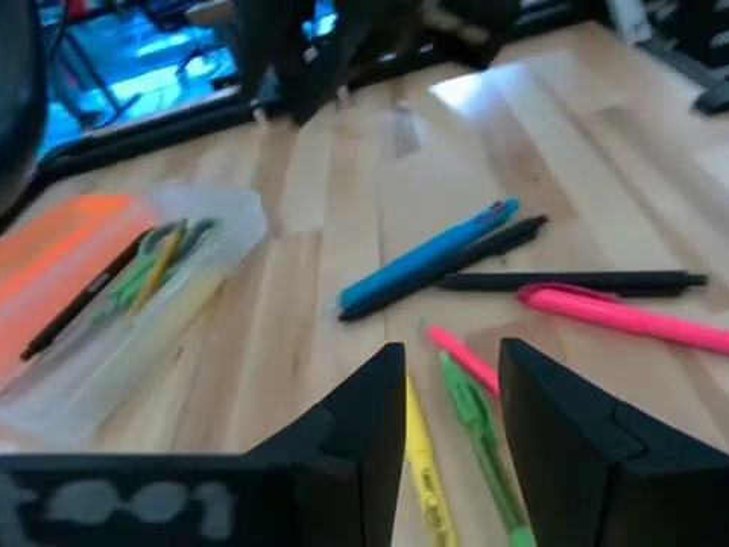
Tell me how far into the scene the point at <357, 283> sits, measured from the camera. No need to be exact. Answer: Approx. 308 millimetres
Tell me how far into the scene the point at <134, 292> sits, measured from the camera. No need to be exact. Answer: Approx. 376 millimetres
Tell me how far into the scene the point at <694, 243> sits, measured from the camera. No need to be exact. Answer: Approx. 256 millimetres
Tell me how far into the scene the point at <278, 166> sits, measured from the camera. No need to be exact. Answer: Approx. 509 millimetres
